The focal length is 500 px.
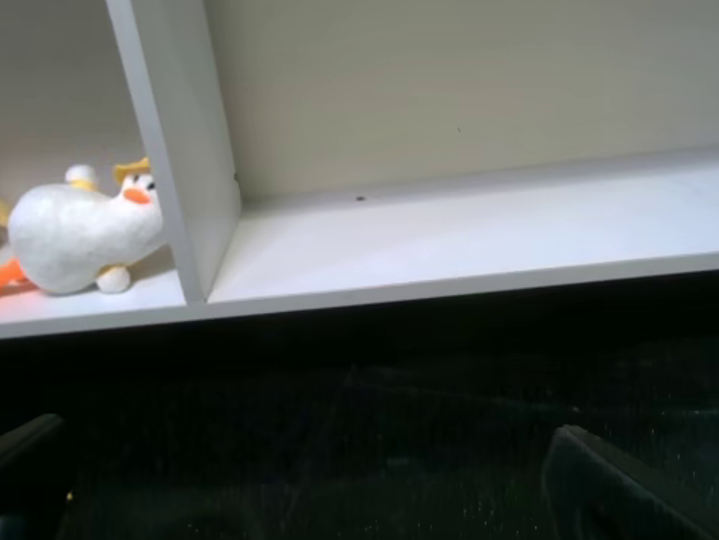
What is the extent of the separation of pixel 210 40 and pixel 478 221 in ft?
0.86

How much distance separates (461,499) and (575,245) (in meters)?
0.18

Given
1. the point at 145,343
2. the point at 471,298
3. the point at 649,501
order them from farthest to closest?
the point at 145,343, the point at 471,298, the point at 649,501

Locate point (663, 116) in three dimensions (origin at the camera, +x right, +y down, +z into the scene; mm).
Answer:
(264, -135, 464)

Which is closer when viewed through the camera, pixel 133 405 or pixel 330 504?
pixel 330 504

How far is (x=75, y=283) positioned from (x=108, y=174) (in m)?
0.13

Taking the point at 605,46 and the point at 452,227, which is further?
the point at 605,46

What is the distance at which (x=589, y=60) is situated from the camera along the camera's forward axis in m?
0.44

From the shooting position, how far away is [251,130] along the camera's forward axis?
439 millimetres

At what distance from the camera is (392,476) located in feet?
0.96

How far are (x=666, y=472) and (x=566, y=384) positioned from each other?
0.08 meters

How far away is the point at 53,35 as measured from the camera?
0.37 meters

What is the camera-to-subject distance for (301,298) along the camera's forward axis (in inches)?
12.31

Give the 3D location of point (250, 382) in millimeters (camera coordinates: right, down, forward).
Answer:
(-85, 87, 376)

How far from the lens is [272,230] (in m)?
0.40

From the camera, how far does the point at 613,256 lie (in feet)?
1.07

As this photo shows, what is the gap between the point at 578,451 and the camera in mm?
92

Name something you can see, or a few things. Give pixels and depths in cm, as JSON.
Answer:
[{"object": "white duck plush", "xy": [85, 236], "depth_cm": 31.2}]
